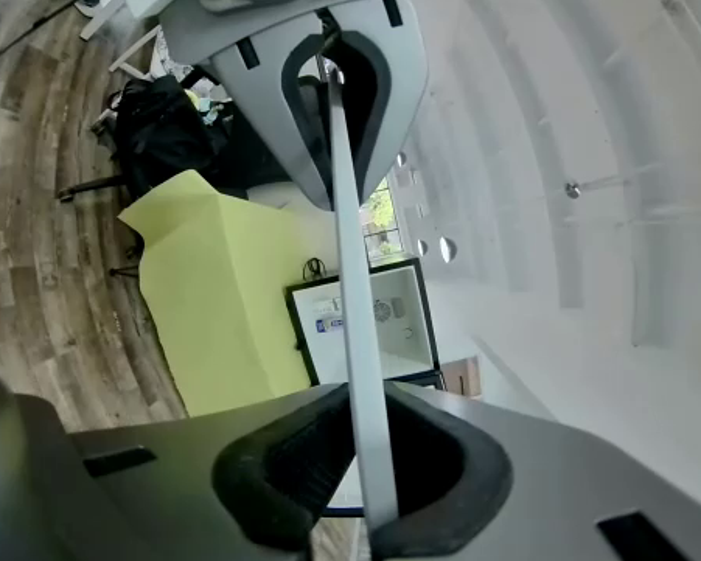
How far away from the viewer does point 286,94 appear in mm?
87

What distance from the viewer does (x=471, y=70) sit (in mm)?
1947

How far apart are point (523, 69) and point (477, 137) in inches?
43.09

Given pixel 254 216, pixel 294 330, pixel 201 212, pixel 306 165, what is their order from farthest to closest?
pixel 294 330 > pixel 254 216 > pixel 201 212 > pixel 306 165

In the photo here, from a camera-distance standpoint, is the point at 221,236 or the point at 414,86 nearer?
the point at 414,86

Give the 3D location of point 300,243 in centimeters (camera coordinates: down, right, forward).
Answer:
(-17.5, -23.7, 109.7)

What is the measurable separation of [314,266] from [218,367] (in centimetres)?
61.5

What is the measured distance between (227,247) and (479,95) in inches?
119.15

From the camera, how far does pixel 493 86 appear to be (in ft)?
6.34

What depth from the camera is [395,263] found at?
74.3 cm

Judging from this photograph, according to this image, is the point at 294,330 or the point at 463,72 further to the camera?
the point at 463,72

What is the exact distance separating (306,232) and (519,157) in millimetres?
2601

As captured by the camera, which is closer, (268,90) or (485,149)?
(268,90)

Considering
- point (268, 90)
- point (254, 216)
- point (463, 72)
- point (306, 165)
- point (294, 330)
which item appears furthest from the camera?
point (463, 72)

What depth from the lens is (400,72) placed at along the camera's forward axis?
0.09 m

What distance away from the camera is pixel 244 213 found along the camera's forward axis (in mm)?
688

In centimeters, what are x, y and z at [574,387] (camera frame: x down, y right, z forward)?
(98.2, 192.5, 144.8)

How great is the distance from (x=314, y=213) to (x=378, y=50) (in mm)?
1118

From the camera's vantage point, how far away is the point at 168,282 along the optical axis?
633 mm

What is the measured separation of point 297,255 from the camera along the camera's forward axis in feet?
3.38

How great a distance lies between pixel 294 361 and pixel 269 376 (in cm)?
16.6

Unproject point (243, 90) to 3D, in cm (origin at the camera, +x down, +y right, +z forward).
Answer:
(-8.2, -4.9, 8.1)

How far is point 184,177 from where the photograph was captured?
0.55 meters
